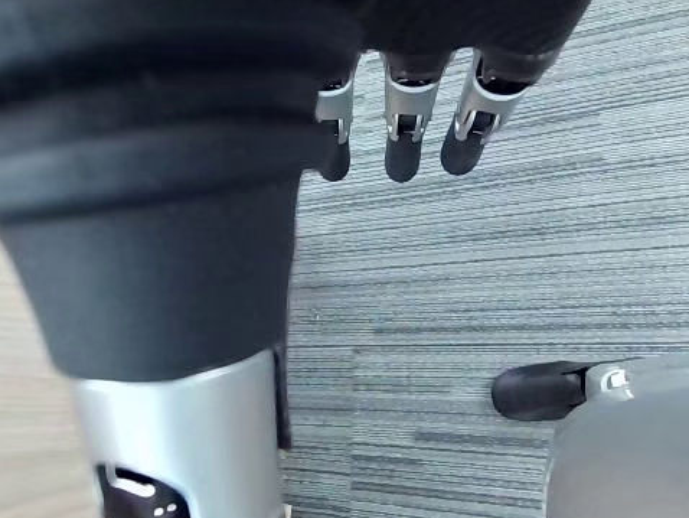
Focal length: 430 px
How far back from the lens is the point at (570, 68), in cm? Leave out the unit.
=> 63.6
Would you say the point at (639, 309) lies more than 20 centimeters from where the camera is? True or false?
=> True
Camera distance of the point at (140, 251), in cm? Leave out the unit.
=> 4.6
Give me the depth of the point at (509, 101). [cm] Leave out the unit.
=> 14.3
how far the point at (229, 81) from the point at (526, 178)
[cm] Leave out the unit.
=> 63.2
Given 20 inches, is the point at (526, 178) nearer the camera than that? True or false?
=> False
